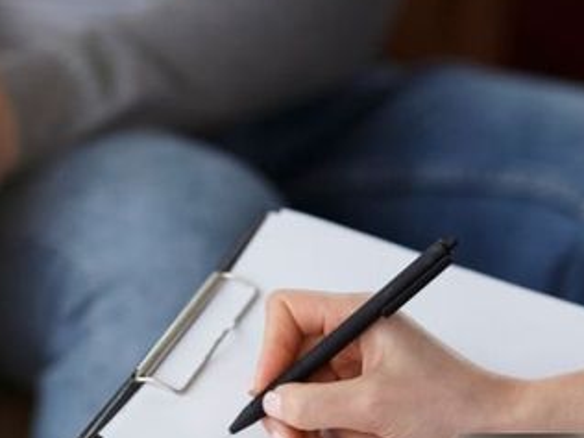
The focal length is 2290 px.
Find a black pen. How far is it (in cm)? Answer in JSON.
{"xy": [357, 324], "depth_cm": 119.1}
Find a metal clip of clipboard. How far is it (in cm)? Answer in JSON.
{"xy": [187, 326], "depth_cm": 126.6}
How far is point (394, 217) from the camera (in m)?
1.726
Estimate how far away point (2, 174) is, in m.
1.688
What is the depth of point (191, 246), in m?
1.552
